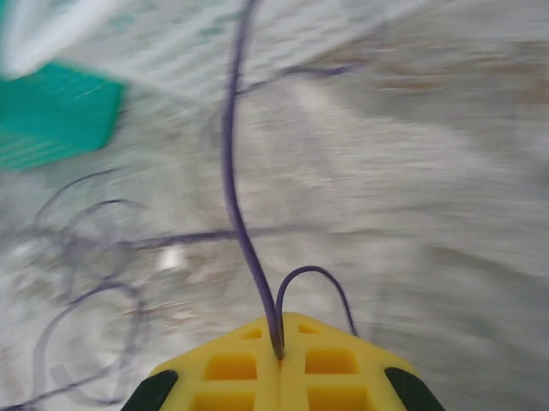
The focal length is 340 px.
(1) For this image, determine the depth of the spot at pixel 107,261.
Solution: 24.6cm
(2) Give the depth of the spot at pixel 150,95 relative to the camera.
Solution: 28.1cm
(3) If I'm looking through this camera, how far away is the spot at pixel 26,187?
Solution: 37.5cm
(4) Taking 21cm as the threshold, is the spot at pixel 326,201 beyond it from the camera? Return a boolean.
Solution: false
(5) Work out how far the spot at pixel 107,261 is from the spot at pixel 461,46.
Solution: 25.5cm
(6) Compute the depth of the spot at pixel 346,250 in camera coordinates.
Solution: 14.8cm
